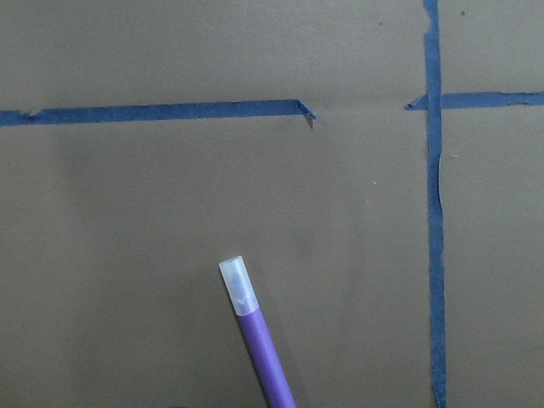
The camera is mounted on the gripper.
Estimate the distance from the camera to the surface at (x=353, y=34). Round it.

That's 26 cm.

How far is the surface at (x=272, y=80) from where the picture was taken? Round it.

Roughly 26 cm from the viewpoint.

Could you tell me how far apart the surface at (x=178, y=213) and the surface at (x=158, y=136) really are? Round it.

Straight line: 5 cm.

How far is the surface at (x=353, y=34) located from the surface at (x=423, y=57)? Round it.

Roughly 5 cm in a straight line.

